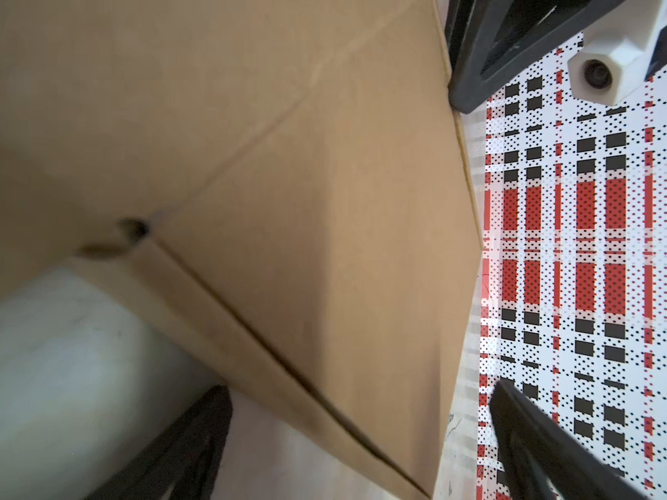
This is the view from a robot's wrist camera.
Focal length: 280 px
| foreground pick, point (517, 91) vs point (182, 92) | point (182, 92) |
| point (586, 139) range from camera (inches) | 16 |
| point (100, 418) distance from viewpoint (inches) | 3 |
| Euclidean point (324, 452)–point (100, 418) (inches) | 4 |
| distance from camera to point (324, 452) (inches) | 6 |
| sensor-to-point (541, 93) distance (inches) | 17 |
